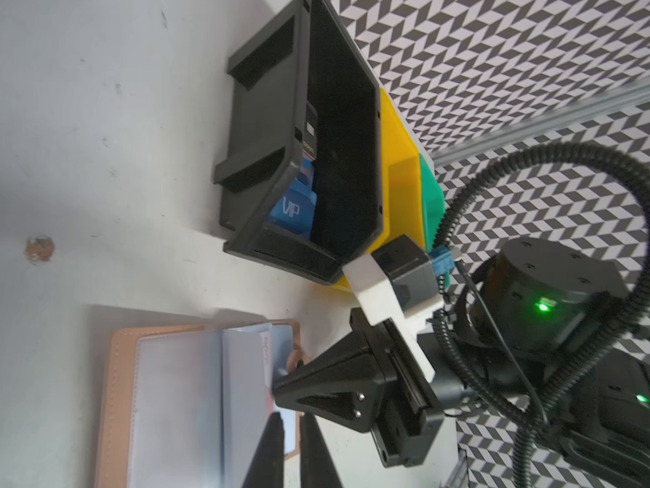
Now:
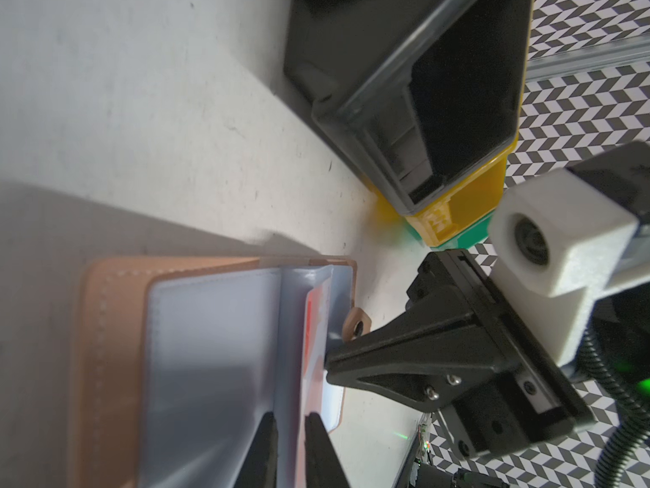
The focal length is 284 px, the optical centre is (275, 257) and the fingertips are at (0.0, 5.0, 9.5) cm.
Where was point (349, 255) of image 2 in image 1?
[293, 317]
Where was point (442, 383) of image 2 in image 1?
[357, 401]
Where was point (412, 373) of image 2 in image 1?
[329, 392]
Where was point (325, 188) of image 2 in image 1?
[261, 278]
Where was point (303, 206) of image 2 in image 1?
[242, 291]
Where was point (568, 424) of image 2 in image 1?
[423, 416]
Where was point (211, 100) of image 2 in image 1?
[174, 251]
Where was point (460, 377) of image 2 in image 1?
[361, 393]
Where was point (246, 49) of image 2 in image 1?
[194, 221]
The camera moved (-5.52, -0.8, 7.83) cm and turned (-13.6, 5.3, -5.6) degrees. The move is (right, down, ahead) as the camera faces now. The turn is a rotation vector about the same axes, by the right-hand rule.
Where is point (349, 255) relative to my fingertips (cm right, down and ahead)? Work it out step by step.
Same point in image 1: (293, 317)
Lens distortion: small
Without the rotation = (293, 317) rotated by (13.6, -5.3, 5.6) degrees = (264, 249)
Parallax in x = 264 − 349 = -85 px
Pixels from centre = 264 − 275 = -11 px
Depth = (focal length × move right − pixels from centre × move ahead) ÷ parallax = (284 × (-5.52) − (-11) × 7.83) ÷ (-85) = (-1567.68 − (-86.13)) ÷ (-85) = -1481.55 ÷ (-85) = 17.4 cm
Right of the camera = (x − centre x) × depth ÷ focal length = (349 − 275) × 17.4 ÷ 284 = 4.5 cm
Down from the camera = (y − centre y) × depth ÷ focal length = (255 − 257) × 17.4 ÷ 284 = -0.1 cm
Offset = (right, down, depth) − fingertips = (4.5, -0.1, 17.4) − (0.0, 5.0, 9.5) = (4.5, -5.1, 7.9) cm
If I closed now, would that point be between the fingertips? no
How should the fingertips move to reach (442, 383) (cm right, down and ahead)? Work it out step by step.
Same point in image 1: (357, 401)
Lens distortion: small
Without the rotation = (357, 401) rotated by (13.6, -5.3, 5.6) degrees = (314, 327)
Parallax in x = 314 − 442 = -128 px
Pixels from centre = 314 − 275 = 39 px
Depth = (focal length × move right − pixels from centre × move ahead) ÷ parallax = (284 × (-5.52) − 39 × 7.83) ÷ (-128) = (-1567.68 − 305.37) ÷ (-128) = -1873.05 ÷ (-128) = 14.6 cm
Right of the camera ≈ 8.4 cm
Down from the camera ≈ 6.1 cm
Offset = (right, down, depth) − fingertips = (8.4, 6.1, 14.6) − (0.0, 5.0, 9.5) = (8.4, 1.1, 5.1) cm
If I closed now, would that point be between the fingertips? no
